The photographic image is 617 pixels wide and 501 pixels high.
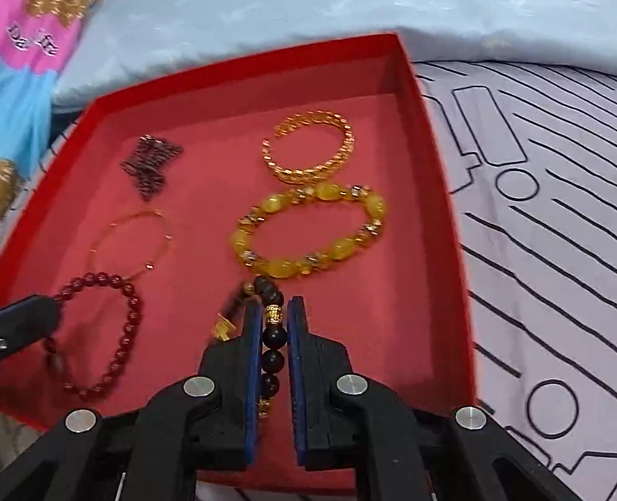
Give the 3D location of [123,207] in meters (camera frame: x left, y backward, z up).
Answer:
(0.128, -0.242, 0.028)

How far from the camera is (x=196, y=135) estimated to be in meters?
0.266

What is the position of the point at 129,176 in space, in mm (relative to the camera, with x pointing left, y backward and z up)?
(133, -259, 54)

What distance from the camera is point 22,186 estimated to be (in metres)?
0.322

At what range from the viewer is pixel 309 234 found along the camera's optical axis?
196mm

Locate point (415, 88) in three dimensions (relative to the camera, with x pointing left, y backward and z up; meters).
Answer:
(-0.054, -0.171, 0.078)

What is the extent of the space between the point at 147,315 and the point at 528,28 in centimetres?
32.0

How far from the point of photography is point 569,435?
11.5 cm

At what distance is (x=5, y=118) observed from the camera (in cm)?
32.0

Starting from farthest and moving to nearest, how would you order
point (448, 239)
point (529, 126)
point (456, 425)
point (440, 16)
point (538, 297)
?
point (440, 16), point (529, 126), point (538, 297), point (448, 239), point (456, 425)

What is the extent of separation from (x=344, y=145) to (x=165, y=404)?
0.179m

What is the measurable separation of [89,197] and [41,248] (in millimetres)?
63

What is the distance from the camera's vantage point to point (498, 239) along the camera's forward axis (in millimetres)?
170

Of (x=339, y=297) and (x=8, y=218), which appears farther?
(x=8, y=218)

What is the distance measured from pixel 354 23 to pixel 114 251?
9.44 inches

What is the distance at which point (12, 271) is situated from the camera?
0.181 metres

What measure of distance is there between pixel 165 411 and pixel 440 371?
0.363ft

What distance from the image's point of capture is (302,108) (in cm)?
25.5

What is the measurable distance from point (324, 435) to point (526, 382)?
110 mm

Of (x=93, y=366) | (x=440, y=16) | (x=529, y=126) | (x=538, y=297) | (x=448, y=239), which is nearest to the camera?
(x=448, y=239)

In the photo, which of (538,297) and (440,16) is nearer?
(538,297)

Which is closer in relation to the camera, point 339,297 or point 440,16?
point 339,297

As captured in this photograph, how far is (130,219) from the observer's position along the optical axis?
233 mm
